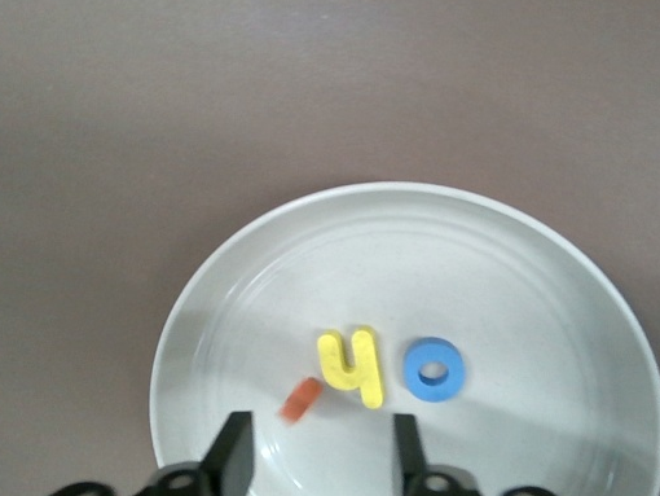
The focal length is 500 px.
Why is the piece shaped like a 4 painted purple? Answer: It isn't purple; the piece shaped like a 4 is yellow.
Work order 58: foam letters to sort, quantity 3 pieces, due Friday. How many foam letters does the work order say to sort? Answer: The work order says to sort 3 pieces.
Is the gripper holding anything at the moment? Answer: No, its jaws are open and there is nothing held between them.
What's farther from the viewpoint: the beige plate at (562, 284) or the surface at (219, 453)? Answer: It would be the beige plate at (562, 284).
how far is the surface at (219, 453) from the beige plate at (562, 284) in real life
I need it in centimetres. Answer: I get 13.0 centimeters.
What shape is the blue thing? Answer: A ring, like the letter O
